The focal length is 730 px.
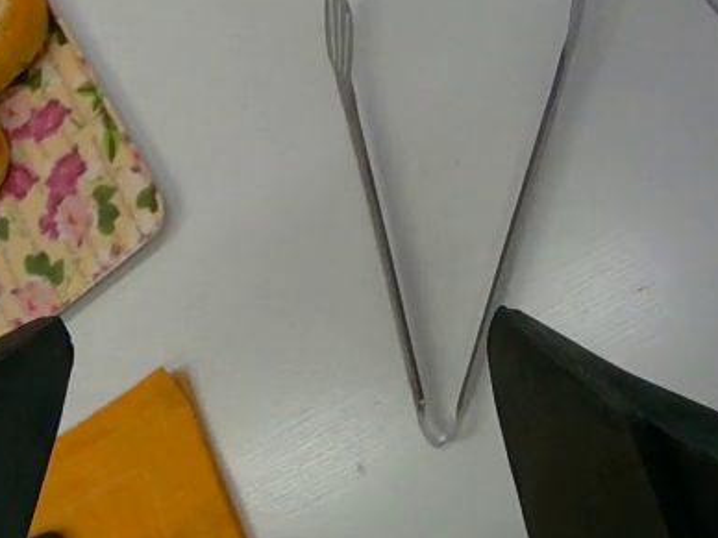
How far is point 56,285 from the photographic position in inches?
18.86

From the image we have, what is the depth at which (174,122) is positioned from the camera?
47.7 centimetres

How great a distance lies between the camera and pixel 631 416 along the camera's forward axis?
0.093 metres

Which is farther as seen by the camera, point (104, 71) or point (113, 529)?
point (104, 71)

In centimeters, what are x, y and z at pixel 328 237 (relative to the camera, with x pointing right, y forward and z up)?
(-1.9, 43.3, 1.9)

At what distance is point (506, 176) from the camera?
16.09 inches

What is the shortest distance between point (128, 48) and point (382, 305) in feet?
0.857

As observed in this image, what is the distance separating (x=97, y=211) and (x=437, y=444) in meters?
0.267

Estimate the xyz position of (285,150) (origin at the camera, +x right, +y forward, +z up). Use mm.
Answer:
(-46, 451, 74)

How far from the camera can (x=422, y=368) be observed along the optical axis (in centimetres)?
40.4

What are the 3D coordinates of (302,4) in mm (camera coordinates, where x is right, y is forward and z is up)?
(-37, 465, 172)

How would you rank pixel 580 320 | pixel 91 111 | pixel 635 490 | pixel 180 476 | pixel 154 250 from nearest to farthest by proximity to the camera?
pixel 635 490 < pixel 580 320 < pixel 180 476 < pixel 154 250 < pixel 91 111

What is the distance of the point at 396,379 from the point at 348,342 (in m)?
0.034

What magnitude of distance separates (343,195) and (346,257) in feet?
0.125

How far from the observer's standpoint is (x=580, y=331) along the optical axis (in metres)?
0.384

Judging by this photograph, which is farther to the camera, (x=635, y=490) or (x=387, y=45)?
(x=387, y=45)

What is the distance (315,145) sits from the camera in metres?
0.446

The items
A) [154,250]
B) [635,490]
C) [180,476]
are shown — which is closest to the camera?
[635,490]

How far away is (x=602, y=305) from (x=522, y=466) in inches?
10.55

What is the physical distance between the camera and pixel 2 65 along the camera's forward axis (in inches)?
19.45

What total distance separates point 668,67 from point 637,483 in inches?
14.10

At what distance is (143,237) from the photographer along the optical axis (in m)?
0.466

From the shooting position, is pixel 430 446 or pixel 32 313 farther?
pixel 32 313
